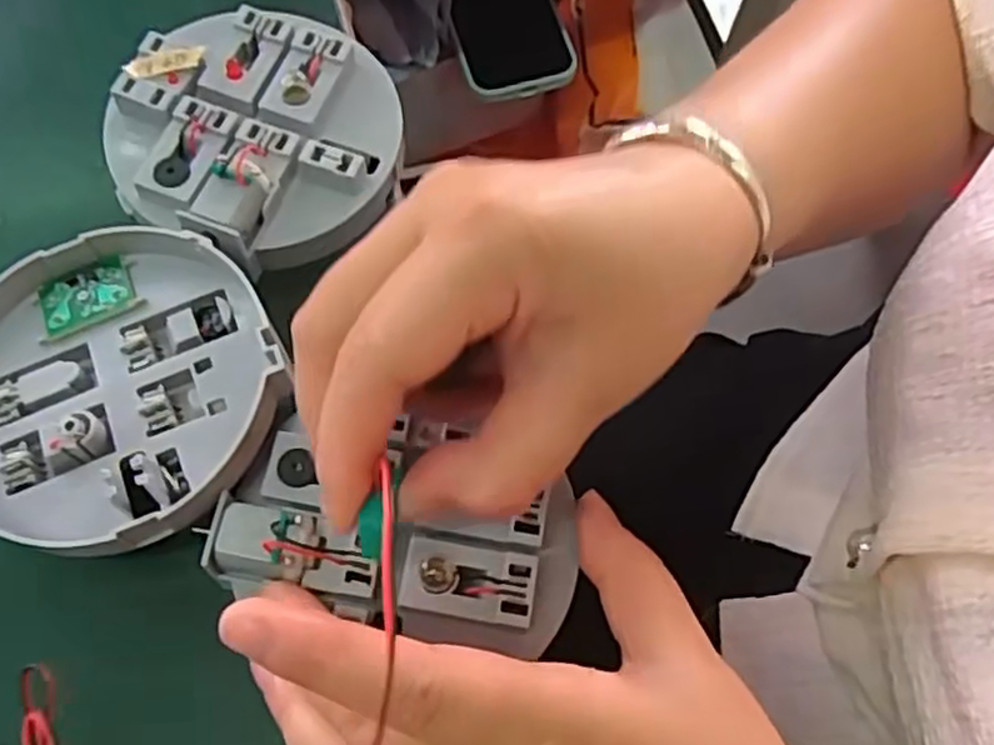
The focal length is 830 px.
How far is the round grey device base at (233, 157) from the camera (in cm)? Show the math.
Edges: (102, 140), (403, 140)
Physical size ≈ 10.7 cm
Size in the image = 403 - 102 = 301 px
Depth = focal length · physical size / size in the image = 830 · 10.7 / 301 = 29.5 cm
